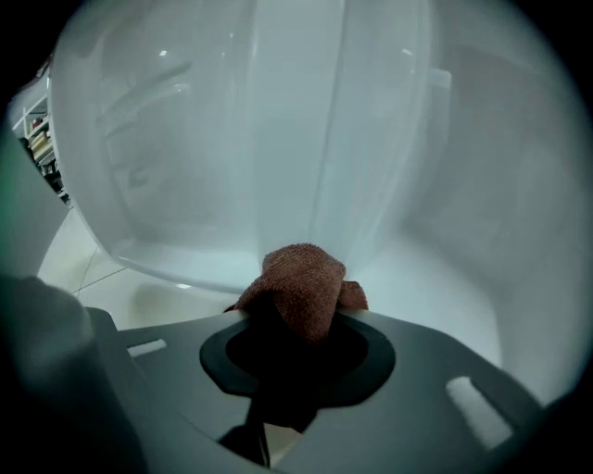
point (320, 287) to the bunched brown cloth at (301, 285) dist = 1.2 centimetres
point (394, 330) to point (327, 330) dist = 4.0 centimetres
point (307, 301) to point (286, 298) dist = 1.3 centimetres
point (287, 302) to point (328, 318) dist = 2.8 centimetres
